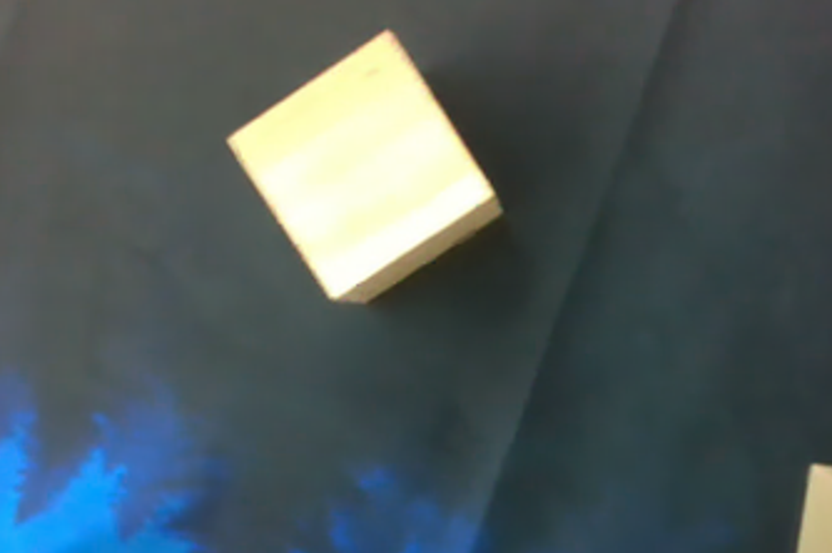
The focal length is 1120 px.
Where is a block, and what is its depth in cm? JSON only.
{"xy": [367, 178], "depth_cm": 34.8}
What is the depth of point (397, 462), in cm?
41.4
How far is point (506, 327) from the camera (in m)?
0.407
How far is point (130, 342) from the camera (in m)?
0.416
